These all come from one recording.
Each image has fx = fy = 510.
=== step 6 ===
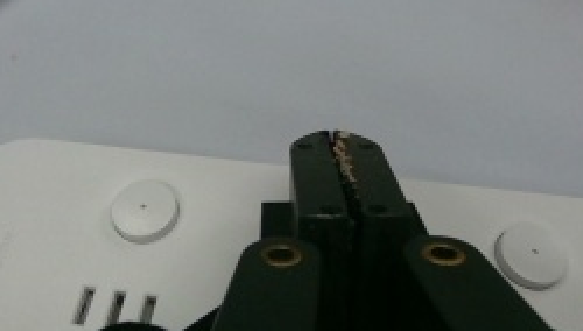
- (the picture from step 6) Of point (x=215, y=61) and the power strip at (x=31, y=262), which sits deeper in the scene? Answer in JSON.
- {"value": "point (x=215, y=61)"}
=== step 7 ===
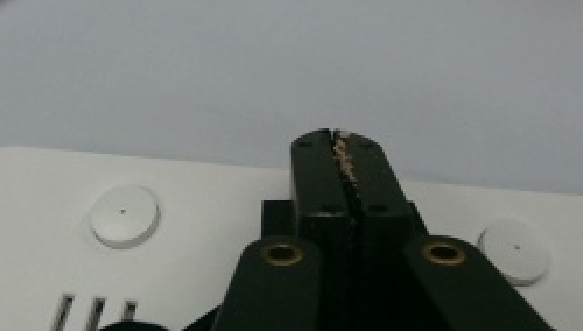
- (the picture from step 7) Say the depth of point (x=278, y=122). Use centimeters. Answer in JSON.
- {"value_cm": 17.1}
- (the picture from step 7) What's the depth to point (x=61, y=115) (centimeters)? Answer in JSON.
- {"value_cm": 17.0}
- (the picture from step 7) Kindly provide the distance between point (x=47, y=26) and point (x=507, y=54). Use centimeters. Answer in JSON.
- {"value_cm": 17.7}
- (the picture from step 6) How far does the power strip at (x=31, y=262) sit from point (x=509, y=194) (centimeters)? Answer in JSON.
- {"value_cm": 10.7}
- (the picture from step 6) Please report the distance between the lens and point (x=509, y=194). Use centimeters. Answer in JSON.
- {"value_cm": 11.7}
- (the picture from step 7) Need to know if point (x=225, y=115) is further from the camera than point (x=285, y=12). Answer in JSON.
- {"value": false}
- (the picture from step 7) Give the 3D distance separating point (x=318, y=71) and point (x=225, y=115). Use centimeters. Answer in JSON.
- {"value_cm": 3.9}
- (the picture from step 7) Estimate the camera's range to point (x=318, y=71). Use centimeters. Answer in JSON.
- {"value_cm": 18.6}
